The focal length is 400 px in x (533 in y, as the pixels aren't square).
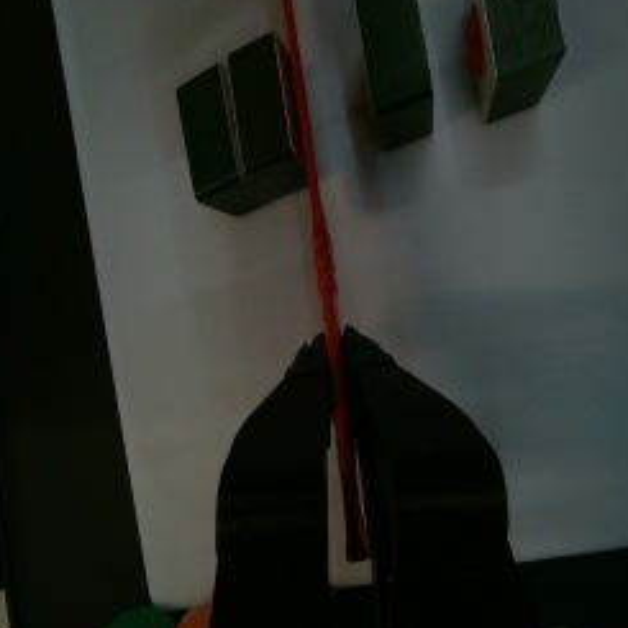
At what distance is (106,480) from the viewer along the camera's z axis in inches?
8.59

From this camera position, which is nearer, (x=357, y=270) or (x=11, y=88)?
(x=357, y=270)

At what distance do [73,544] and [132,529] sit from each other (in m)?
0.042

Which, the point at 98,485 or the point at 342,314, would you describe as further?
the point at 98,485

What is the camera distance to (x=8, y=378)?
0.772 ft

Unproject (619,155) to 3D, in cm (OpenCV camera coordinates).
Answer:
(11.4, -4.5, 14.7)

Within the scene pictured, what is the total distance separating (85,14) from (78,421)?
0.163 meters

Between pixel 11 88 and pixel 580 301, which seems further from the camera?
pixel 11 88

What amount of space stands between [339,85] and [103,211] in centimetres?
13.2

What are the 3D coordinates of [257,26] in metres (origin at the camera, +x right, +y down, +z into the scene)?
(-0.026, -0.099, 0.185)

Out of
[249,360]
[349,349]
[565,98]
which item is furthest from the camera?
[249,360]

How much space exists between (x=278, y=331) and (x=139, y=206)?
0.290 feet

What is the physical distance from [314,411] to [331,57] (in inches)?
5.24

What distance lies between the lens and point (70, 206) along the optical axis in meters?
0.218

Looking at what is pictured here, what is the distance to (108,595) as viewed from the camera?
22.1 cm

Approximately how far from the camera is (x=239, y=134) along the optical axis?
151mm

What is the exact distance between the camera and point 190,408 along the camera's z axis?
20.2cm

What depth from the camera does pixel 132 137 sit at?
0.205 metres

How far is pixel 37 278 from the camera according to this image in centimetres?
22.6

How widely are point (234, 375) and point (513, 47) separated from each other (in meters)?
0.150

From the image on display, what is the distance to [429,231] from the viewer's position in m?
0.168

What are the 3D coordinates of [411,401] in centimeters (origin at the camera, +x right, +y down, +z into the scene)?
(2.3, 1.5, 9.3)

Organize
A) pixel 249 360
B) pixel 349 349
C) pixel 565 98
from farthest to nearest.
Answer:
pixel 249 360 > pixel 565 98 > pixel 349 349
